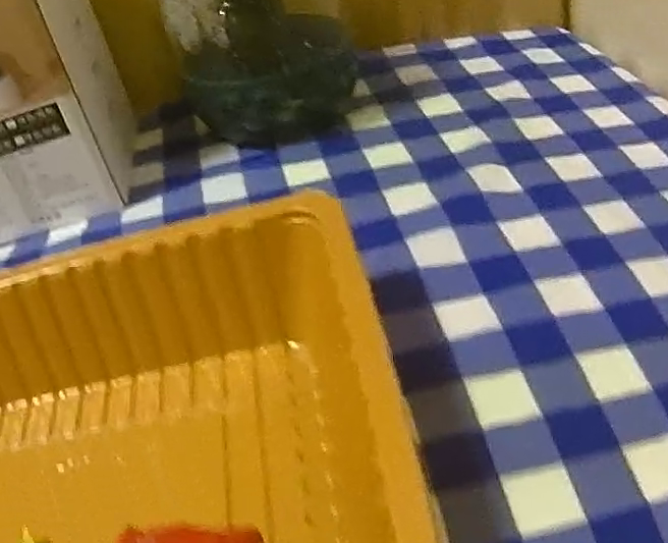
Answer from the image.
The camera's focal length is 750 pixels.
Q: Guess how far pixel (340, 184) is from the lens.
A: 481 mm
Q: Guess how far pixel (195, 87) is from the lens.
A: 513 mm
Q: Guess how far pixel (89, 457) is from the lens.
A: 332 mm
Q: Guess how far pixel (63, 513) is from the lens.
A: 307 mm
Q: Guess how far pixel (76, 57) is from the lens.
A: 464 mm
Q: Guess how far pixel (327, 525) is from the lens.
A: 286 mm
